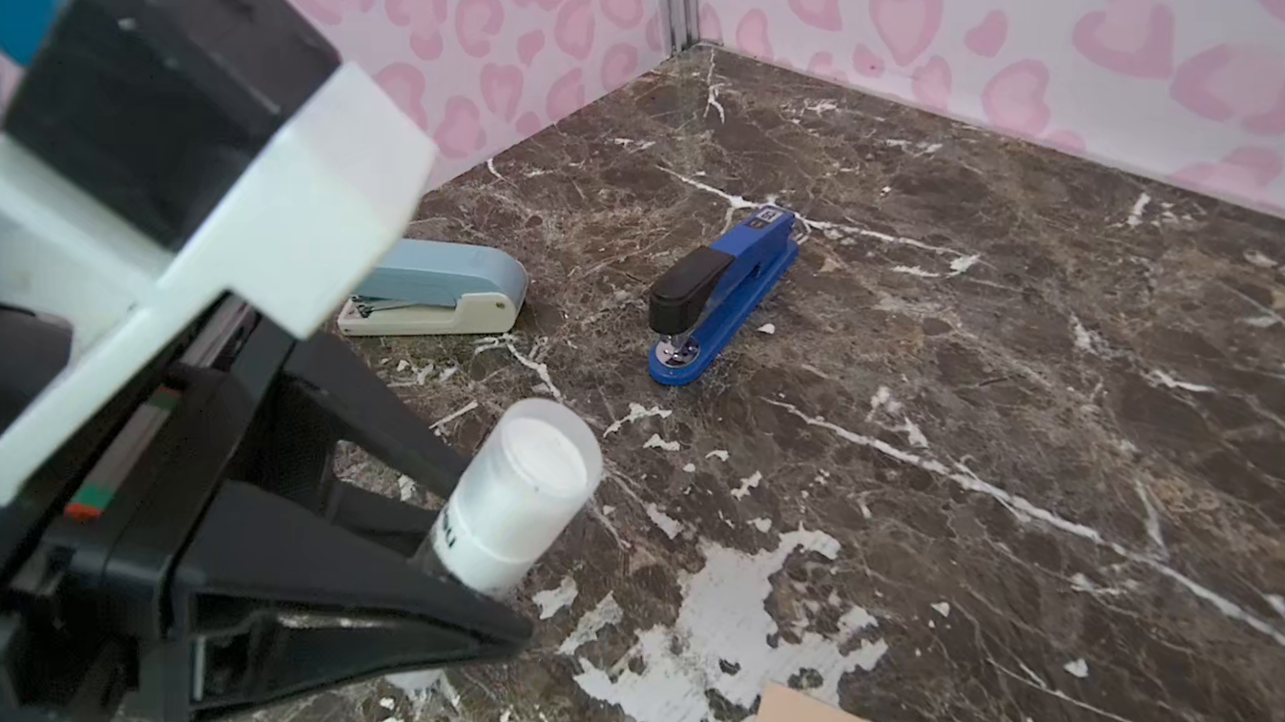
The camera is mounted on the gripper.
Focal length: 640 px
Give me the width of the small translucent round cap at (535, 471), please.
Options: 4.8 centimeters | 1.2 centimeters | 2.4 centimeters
2.4 centimeters
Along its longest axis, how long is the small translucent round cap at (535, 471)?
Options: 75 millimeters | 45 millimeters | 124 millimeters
45 millimeters
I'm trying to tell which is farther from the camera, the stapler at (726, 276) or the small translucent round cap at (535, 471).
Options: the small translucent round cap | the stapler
the stapler
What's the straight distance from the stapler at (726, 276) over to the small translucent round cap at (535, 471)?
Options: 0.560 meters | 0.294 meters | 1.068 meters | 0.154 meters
0.294 meters
